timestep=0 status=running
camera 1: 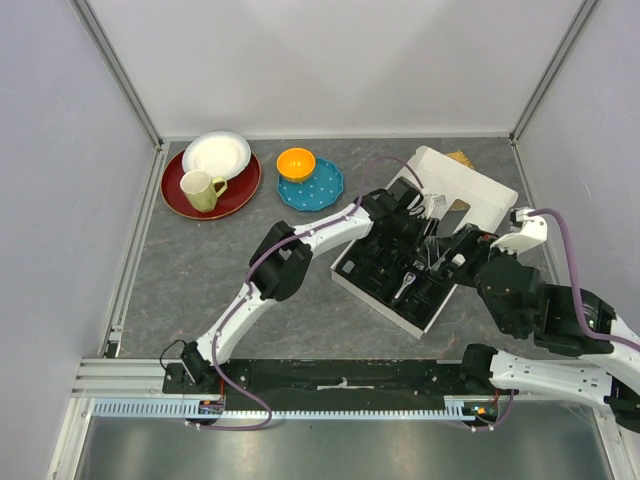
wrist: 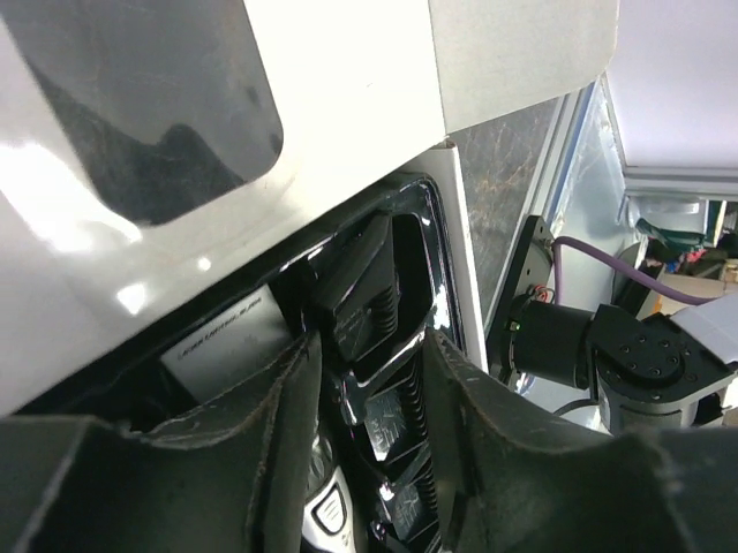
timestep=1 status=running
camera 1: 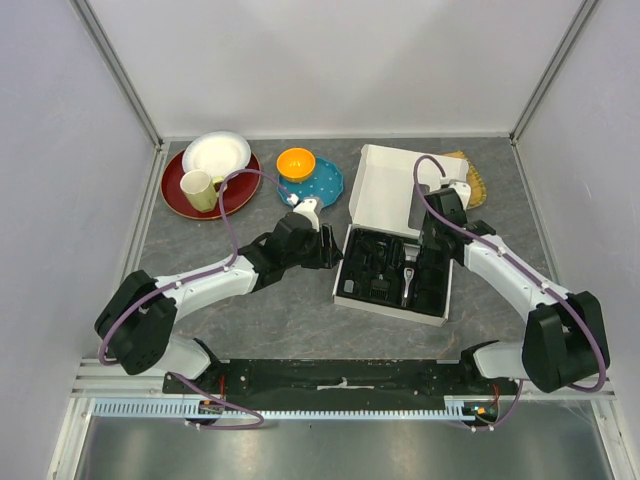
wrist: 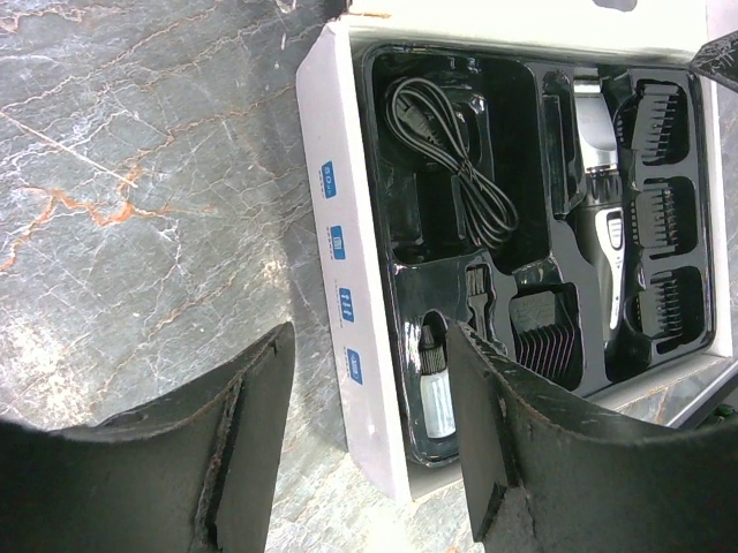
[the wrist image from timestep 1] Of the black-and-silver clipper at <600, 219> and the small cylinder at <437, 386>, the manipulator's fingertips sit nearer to the small cylinder.
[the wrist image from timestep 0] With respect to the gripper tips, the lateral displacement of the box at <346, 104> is 0.6 centimeters to the left.
